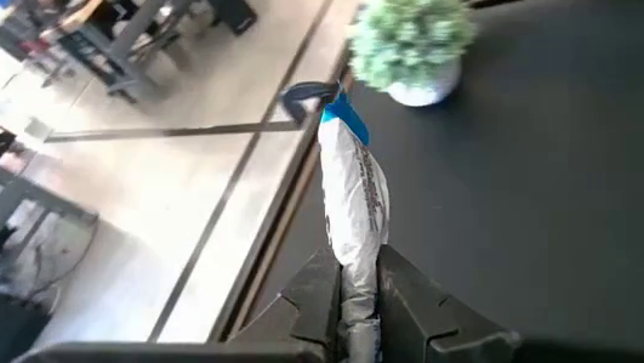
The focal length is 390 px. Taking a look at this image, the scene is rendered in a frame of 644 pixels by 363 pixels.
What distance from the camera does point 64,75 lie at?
534.3cm

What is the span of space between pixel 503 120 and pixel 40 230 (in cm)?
350.3

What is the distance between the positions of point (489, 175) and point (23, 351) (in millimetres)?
2968

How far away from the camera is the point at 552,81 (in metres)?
0.443

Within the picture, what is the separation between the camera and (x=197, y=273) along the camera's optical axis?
1.937 meters

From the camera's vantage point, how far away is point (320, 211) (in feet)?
1.719

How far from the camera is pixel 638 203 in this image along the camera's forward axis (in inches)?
13.07

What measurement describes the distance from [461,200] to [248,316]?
0.294 meters

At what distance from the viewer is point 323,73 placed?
235.8cm

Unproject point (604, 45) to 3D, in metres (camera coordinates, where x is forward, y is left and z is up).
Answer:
(0.432, -0.307, 0.147)

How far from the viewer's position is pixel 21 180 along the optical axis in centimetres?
251.1

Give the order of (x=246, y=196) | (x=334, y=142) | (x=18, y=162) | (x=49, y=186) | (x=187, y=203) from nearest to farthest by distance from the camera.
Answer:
(x=334, y=142) < (x=246, y=196) < (x=187, y=203) < (x=49, y=186) < (x=18, y=162)

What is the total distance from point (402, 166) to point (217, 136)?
227.5 cm

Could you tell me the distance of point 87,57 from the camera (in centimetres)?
348.1

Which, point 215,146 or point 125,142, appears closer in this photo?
point 215,146

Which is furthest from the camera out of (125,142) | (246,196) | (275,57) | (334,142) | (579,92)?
(125,142)

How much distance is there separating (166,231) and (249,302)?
77.78 inches

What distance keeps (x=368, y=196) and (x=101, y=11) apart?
3652mm

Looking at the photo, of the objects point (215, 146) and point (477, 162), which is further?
point (215, 146)

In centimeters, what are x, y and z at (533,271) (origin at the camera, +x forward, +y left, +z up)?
(34.6, -18.7, -8.0)

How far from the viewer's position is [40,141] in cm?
473.1

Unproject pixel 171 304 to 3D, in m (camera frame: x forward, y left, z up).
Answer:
(1.926, 0.754, -0.614)

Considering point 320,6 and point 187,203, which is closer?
point 187,203
